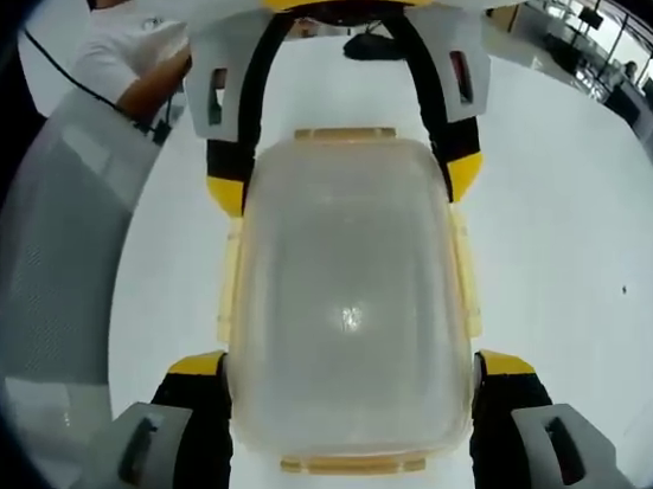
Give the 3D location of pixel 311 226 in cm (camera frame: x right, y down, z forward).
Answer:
(-0.7, -0.8, 11.3)

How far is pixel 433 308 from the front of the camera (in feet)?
0.315

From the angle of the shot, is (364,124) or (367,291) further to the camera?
(364,124)

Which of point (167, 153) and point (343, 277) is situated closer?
point (343, 277)

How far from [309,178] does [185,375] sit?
105 millimetres

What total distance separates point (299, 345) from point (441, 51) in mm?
127

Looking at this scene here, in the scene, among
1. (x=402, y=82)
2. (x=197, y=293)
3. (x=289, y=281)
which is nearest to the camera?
(x=289, y=281)

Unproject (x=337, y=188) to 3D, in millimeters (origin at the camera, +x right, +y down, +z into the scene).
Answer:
(5, -27, 118)

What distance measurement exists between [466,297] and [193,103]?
0.511 feet

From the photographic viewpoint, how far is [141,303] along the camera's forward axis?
0.632 ft

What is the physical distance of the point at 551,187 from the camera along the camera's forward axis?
199 millimetres

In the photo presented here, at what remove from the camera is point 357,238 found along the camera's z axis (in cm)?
10.9

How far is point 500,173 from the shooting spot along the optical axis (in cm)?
21.1

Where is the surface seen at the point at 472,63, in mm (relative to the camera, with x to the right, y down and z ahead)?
(57, -74, 69)

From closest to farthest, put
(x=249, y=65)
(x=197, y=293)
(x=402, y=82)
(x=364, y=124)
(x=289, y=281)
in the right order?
(x=249, y=65) → (x=289, y=281) → (x=197, y=293) → (x=364, y=124) → (x=402, y=82)

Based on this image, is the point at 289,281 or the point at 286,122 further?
the point at 286,122

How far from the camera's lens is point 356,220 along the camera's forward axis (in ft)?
0.367

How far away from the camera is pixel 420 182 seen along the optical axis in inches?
4.65

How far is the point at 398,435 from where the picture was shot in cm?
7.2

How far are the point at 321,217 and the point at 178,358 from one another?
0.580 feet

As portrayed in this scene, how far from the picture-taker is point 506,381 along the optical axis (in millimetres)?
65

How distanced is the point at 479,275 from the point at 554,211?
0.454 feet

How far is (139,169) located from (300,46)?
34.2cm
